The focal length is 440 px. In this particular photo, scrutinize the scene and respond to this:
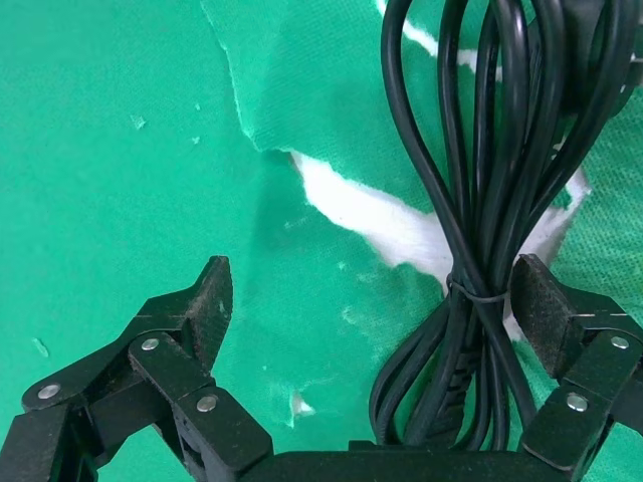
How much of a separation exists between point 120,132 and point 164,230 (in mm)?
53

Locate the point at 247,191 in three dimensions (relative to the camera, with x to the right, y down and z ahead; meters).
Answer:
(-0.033, -0.023, 0.203)

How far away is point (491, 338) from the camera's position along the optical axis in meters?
0.150

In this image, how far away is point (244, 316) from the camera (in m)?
0.225

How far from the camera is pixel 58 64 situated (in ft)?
0.751

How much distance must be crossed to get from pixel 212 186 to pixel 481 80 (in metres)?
0.130

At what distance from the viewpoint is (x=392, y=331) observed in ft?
0.627

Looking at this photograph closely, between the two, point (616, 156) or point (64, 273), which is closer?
point (616, 156)

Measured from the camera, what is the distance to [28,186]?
10.54 inches

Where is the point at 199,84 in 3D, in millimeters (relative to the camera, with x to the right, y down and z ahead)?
(-54, -69, 197)

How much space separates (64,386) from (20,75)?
21.7cm

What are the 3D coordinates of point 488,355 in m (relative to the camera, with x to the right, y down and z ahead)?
(0.062, 0.043, 0.159)

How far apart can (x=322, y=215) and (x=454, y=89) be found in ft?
0.252

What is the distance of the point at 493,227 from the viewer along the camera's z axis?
0.449 feet

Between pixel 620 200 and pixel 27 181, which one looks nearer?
pixel 620 200

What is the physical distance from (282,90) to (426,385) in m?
0.139

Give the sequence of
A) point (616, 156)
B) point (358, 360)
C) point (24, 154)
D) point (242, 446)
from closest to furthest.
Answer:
point (242, 446)
point (616, 156)
point (358, 360)
point (24, 154)

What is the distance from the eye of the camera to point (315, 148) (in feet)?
0.596

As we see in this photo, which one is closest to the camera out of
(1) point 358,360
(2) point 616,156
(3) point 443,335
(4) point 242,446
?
(4) point 242,446

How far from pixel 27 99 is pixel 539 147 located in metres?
0.260

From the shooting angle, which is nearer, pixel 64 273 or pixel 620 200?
pixel 620 200

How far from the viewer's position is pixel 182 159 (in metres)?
0.213

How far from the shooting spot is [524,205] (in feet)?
0.425
